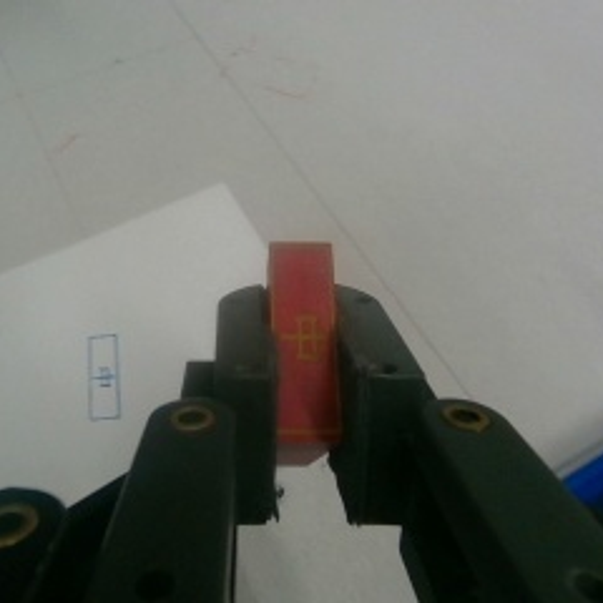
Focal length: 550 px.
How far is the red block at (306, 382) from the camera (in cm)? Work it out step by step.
Physical size ≈ 3.8 cm
Edge pixels: (299, 245), (311, 461)
Size in the image = √((311 - 299)² + (461 - 245)²) = 216 px
Distance from the camera = focal length · physical size / size in the image = 550 · 3.8 / 216 = 9.7 cm
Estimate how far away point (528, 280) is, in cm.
20.3
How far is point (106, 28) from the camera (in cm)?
27.8
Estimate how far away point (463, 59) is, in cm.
26.6
